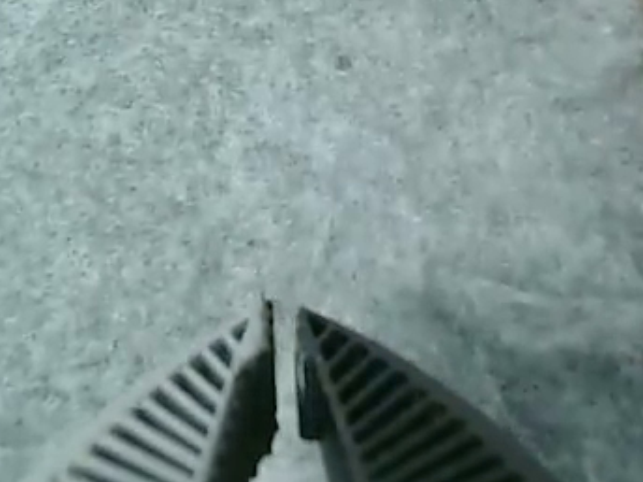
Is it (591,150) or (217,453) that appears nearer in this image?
(217,453)

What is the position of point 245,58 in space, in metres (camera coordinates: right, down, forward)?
(-0.019, -0.045, 0.209)

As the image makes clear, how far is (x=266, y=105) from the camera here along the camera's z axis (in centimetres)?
20.3

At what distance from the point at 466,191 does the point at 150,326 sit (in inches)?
2.98

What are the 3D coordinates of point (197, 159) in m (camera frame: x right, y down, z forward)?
(-0.030, -0.019, 0.202)

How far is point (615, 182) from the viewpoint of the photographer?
17.8cm

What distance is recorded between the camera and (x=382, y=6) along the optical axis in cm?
20.6

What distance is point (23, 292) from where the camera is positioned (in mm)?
199

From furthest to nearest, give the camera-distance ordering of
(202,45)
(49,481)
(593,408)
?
(202,45), (593,408), (49,481)

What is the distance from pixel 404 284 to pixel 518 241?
0.03 m

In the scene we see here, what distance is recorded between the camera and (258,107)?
0.20 meters

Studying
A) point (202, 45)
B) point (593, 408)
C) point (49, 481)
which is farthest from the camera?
point (202, 45)

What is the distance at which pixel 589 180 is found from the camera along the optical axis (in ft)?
0.59

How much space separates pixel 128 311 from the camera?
0.629ft

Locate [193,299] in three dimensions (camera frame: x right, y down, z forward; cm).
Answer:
(-2.8, 1.3, 18.9)

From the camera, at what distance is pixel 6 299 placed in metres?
0.20

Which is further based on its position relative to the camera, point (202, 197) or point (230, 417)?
point (202, 197)

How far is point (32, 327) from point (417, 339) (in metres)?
0.09

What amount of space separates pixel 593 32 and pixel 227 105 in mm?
89

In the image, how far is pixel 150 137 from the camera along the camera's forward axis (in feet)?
0.68

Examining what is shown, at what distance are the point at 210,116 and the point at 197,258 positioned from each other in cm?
3.6

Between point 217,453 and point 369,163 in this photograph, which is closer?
point 217,453

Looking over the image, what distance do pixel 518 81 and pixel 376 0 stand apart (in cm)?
4.3
